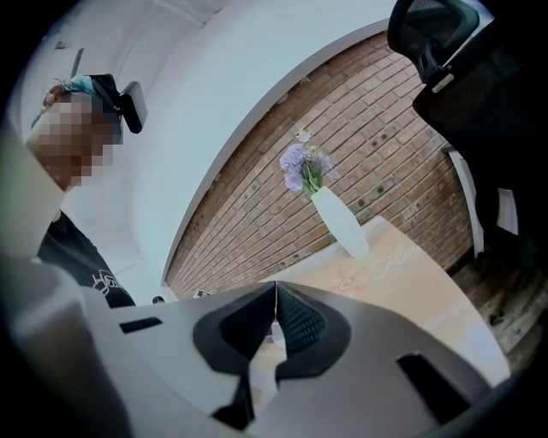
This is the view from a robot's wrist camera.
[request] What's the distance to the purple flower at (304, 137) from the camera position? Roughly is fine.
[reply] approx. 9 inches
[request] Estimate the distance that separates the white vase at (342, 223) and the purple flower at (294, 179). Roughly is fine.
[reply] approx. 6 inches
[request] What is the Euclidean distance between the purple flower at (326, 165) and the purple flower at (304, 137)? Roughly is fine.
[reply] approx. 4 inches
